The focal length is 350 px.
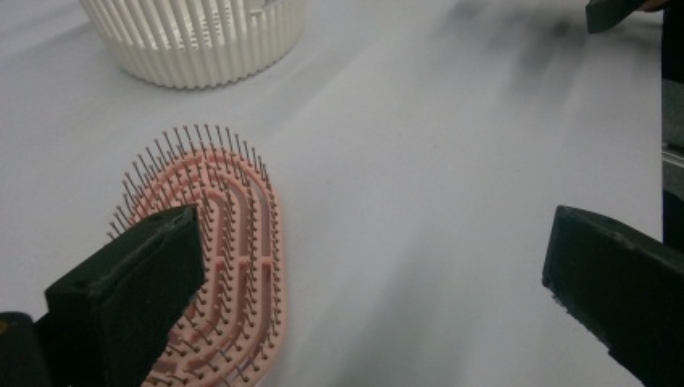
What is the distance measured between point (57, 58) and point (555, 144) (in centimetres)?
35.0

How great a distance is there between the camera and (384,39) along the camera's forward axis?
288mm

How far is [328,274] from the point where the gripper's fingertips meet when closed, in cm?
6.3

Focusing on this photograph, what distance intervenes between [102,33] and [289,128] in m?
0.13

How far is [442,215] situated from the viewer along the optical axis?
190 mm

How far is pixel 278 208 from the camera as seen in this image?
0.580 feet

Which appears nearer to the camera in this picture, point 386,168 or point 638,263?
point 638,263

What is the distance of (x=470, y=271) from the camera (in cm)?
17.2

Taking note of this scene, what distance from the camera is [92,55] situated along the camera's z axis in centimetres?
25.2

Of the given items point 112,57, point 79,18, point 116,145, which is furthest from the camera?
point 79,18

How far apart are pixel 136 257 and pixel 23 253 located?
0.487 ft

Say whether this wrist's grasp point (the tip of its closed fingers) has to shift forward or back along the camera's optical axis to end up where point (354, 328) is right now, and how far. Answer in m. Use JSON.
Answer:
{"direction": "forward", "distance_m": 0.039}

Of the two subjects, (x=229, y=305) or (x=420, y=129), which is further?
(x=420, y=129)

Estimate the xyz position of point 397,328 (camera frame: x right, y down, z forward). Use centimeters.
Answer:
(2.4, 5.9, 15.4)

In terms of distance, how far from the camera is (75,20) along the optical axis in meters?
0.28

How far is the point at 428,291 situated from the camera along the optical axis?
0.540 feet

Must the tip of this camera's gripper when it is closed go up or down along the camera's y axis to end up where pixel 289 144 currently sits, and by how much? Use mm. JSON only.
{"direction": "up", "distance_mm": 38}

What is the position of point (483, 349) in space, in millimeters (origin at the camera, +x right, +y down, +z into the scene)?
(61, 67, 151)

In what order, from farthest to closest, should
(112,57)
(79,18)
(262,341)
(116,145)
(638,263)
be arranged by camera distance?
(79,18) → (112,57) → (116,145) → (262,341) → (638,263)

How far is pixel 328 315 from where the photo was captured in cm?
15.5

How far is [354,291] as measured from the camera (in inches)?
6.38

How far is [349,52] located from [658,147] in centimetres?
22.6

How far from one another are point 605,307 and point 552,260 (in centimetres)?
1.5

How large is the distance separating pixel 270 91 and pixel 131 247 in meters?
0.19

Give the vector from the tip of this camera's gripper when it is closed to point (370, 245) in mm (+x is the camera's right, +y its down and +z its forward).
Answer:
(4, 19, 63)

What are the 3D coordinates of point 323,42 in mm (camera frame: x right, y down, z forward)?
(-15, -121, 279)

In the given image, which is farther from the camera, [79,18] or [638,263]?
[79,18]
